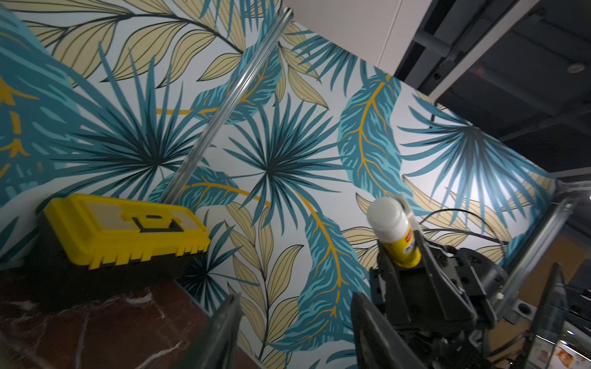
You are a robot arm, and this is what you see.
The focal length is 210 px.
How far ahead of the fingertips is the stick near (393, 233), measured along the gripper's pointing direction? Approximately 5.2 centimeters.
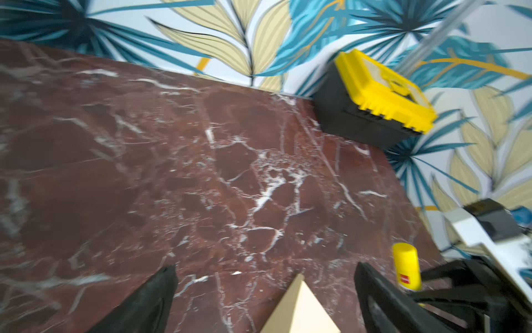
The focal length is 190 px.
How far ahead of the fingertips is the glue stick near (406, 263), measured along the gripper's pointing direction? Approximately 9.5 centimeters.
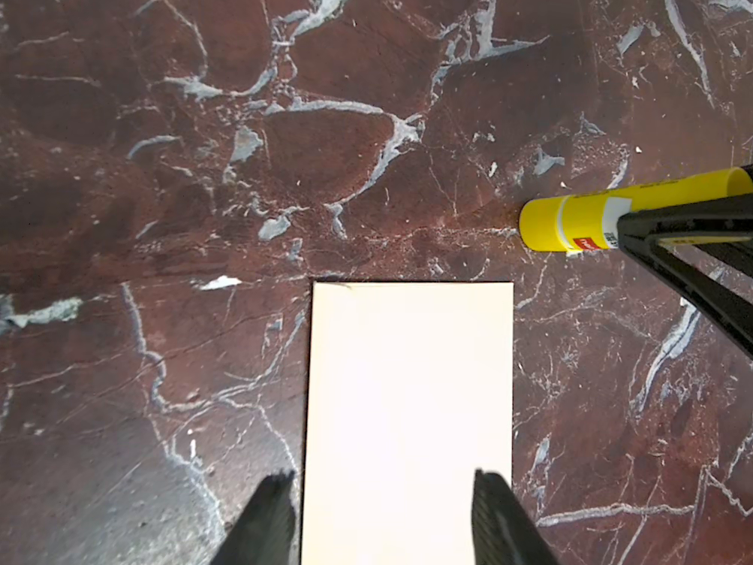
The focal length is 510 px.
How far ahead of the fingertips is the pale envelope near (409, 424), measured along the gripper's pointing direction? Approximately 9.4 centimeters.
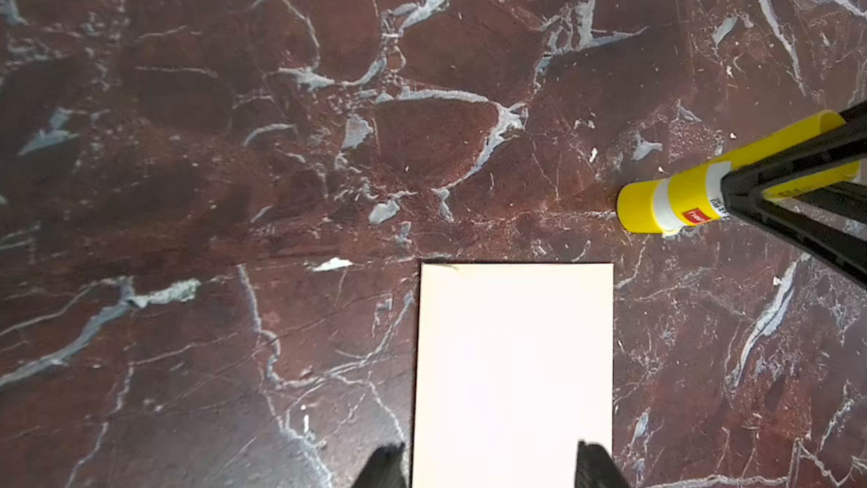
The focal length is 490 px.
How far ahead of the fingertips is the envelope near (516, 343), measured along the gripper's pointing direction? Approximately 10.7 centimeters.
